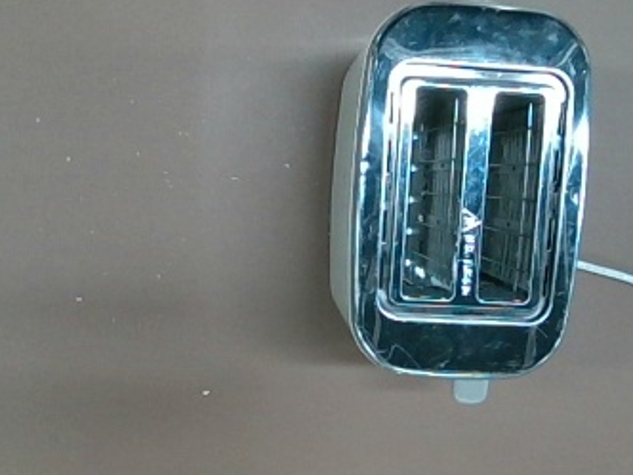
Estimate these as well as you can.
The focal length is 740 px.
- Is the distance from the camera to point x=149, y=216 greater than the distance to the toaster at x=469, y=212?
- yes
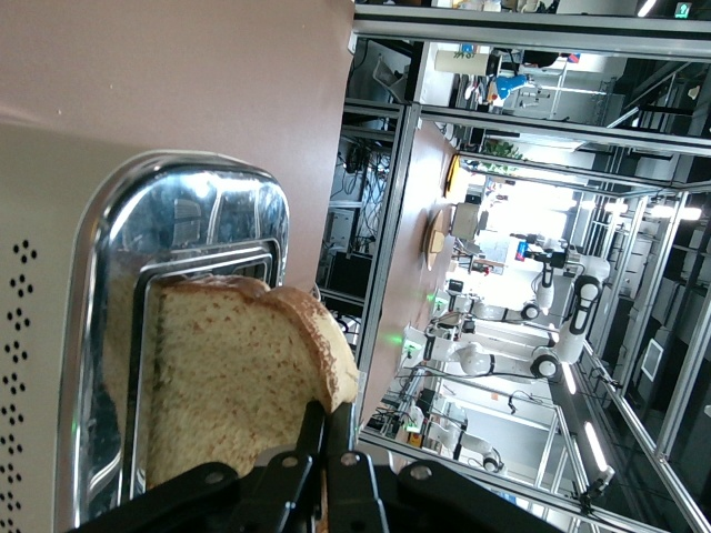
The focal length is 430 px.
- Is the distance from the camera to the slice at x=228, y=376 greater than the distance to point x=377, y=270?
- no
